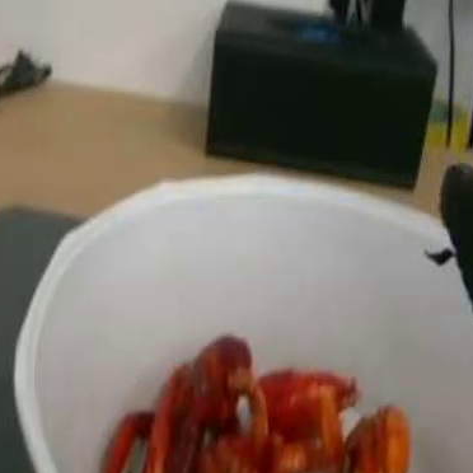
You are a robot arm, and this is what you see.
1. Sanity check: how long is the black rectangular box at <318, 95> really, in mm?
Approximately 199 mm.
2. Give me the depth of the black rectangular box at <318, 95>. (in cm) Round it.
Approximately 57 cm.
